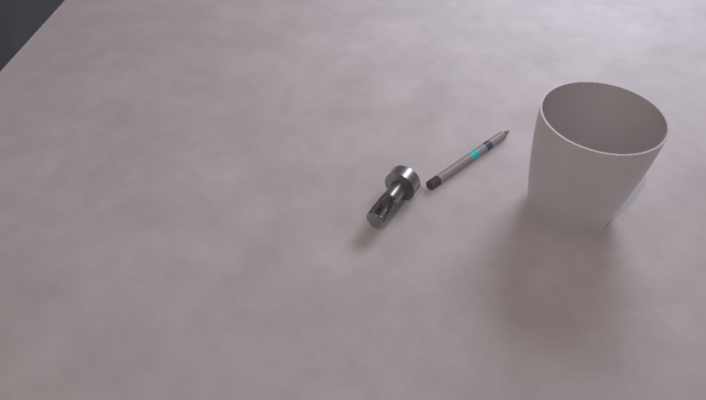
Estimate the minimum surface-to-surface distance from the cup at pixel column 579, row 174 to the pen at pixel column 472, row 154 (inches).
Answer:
about 2 inches
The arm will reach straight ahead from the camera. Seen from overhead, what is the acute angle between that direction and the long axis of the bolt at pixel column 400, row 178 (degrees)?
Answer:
about 31 deg
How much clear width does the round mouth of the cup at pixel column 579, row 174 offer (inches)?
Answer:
about 4 inches
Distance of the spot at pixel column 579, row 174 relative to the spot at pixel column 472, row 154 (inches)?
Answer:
about 5 inches
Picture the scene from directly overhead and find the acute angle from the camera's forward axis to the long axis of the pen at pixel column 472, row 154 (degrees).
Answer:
about 48 deg
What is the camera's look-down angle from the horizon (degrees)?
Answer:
about 45 deg
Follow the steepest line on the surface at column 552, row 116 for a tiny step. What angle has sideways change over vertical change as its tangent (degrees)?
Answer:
about 5 deg
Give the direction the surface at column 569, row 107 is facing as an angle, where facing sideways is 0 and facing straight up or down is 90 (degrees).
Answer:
about 4 deg
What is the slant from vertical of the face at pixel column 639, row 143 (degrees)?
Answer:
about 5 deg
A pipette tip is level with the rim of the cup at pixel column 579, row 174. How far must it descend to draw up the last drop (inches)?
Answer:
about 4 inches
